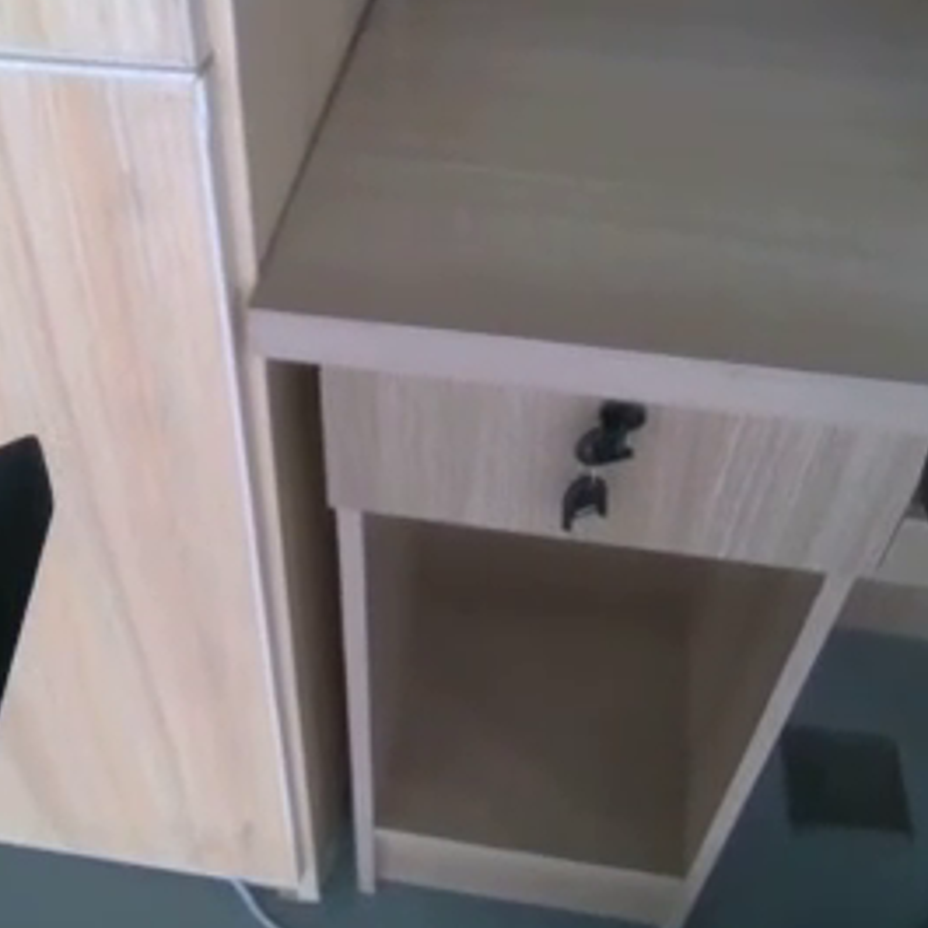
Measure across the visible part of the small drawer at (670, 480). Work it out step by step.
Physical size ~ 28.5 cm
Edge pixels: (326, 440), (900, 507)
Size in pixels = sqrt((900 - 326)**2 + (507 - 440)**2) = 578 px
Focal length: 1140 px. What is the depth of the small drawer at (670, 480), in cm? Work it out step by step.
Depth = focal length * physical size / size in pixels = 1140 * 28.5 / 578 = 56.2 cm
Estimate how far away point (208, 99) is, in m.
0.441
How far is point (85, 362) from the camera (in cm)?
54.7
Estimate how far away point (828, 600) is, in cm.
63.8
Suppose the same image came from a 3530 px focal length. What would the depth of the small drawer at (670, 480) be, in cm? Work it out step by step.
Depth = focal length * physical size / size in pixels = 3530 * 28.5 / 578 = 174.1 cm
